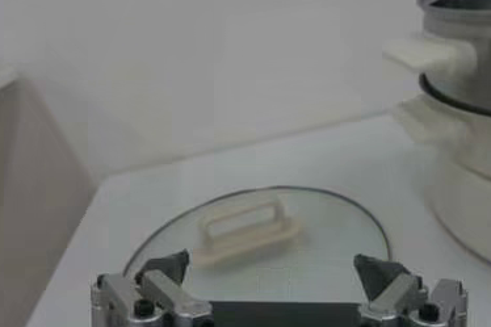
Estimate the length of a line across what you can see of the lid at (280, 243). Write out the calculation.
Actual size ≈ 27.6 cm
Edge pixels: (146, 241), (388, 245)
Apparent size = √((388 − 146)² + (245 − 241)²) = 242 px
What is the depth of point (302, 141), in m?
0.68
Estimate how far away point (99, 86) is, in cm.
66.6
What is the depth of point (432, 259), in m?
0.40
